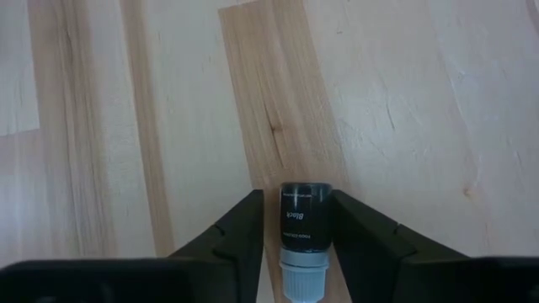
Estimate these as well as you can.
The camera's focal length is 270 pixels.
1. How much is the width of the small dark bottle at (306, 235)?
1.6 centimetres
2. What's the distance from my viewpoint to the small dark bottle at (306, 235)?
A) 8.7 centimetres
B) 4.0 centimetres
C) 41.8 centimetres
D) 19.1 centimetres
A)
